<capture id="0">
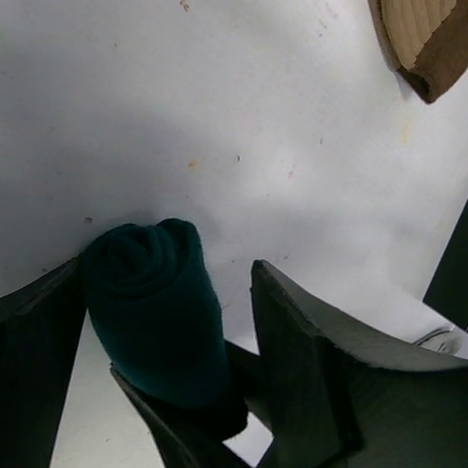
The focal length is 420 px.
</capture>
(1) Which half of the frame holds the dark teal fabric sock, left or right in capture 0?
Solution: left
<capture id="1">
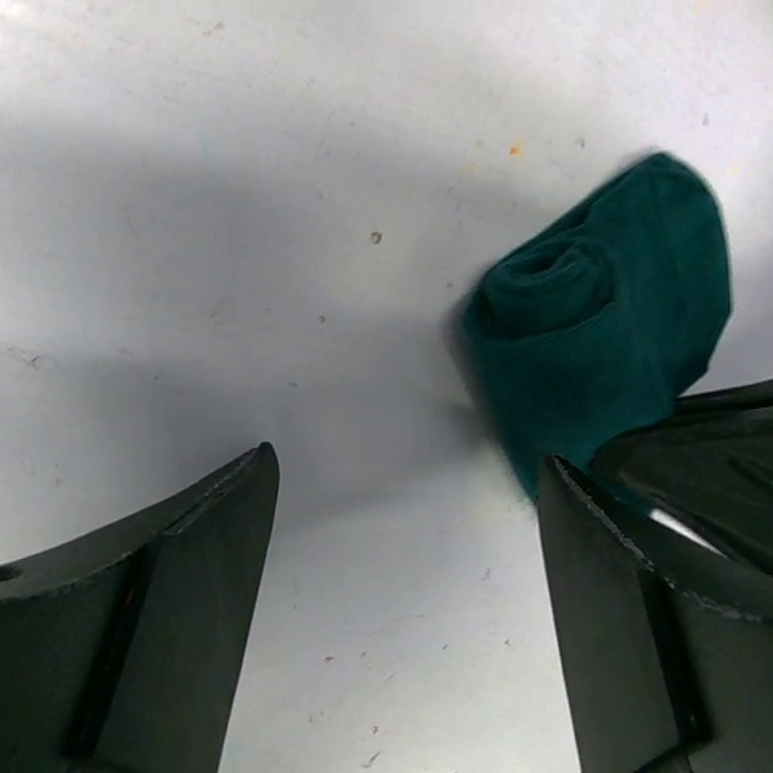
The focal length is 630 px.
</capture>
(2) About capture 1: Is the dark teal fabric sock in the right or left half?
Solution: right
